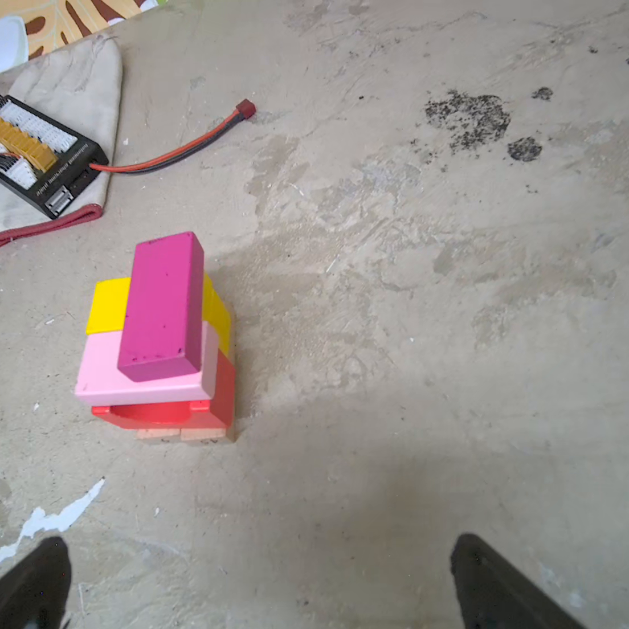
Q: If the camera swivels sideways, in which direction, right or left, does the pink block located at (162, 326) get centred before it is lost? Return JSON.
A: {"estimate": "left"}
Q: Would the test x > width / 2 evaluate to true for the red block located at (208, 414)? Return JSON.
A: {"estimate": "no"}
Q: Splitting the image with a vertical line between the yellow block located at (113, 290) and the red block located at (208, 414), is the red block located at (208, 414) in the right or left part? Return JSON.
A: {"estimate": "right"}
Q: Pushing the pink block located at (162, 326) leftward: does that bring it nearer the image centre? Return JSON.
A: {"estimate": "no"}
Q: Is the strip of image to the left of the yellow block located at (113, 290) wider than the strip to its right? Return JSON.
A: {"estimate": "no"}
